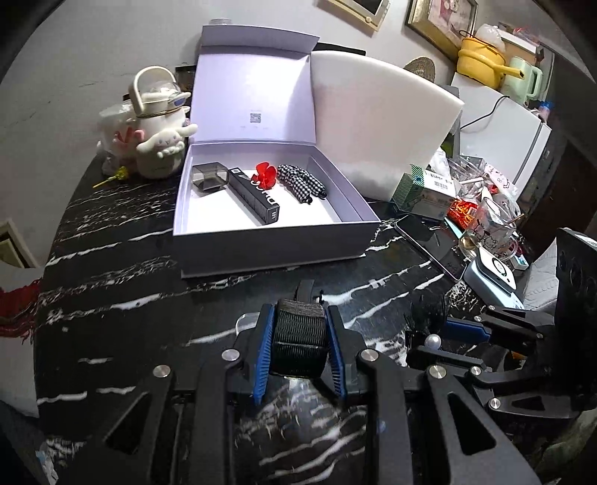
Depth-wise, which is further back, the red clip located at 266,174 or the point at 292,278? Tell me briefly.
The red clip located at 266,174 is deeper.
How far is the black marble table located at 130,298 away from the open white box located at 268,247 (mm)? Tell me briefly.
Somewhere around 156 millimetres.
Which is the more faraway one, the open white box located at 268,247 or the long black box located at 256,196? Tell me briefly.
The farther one is the long black box.
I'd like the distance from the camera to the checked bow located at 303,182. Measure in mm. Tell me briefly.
Estimated at 342 millimetres.
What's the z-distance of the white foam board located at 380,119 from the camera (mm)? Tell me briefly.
Roughly 314 millimetres from the viewpoint.
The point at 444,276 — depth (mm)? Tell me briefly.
I'd estimate 300 millimetres.
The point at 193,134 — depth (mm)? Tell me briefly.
310 millimetres, roughly.
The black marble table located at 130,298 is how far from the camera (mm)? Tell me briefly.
185 millimetres.
